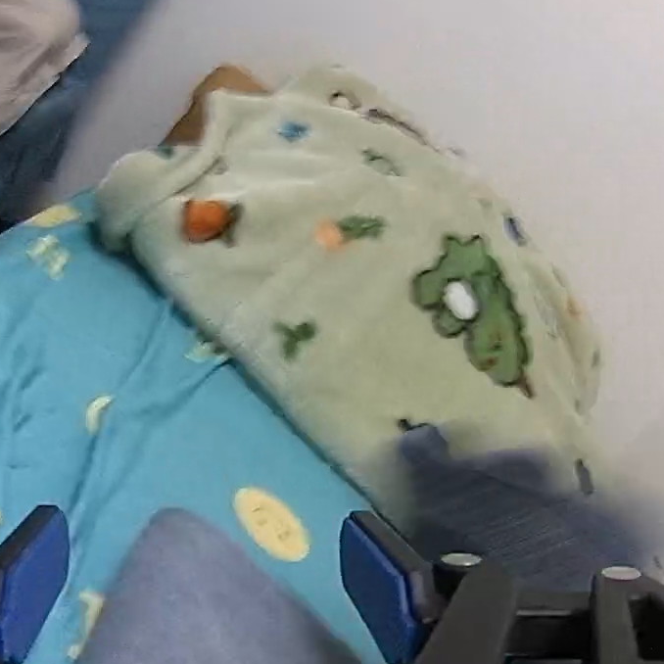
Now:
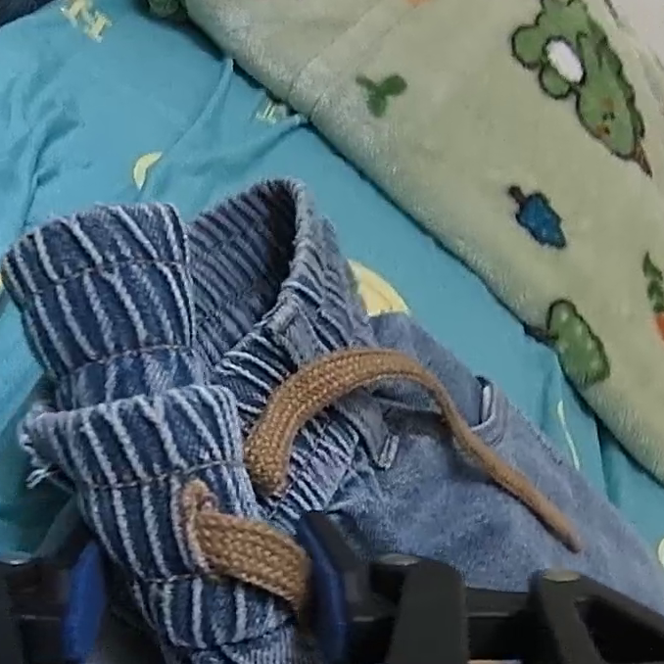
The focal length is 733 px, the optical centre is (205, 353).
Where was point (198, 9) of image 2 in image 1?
[144, 253]
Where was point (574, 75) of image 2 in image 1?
[467, 314]
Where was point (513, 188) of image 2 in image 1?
[403, 421]
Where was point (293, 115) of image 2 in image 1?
[218, 353]
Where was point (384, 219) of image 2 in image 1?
[289, 449]
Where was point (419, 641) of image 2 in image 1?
on the gripper
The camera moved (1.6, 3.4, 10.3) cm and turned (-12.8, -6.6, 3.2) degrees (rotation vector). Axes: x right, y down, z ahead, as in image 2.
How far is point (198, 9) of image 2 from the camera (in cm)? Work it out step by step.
In image 1: (144, 253)
Lens distortion: too large to triangulate
Estimated depth ≈ 53.9 cm
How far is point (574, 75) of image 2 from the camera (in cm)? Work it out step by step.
In image 1: (467, 314)
Lens distortion: too large to triangulate
Estimated depth ≈ 56.6 cm
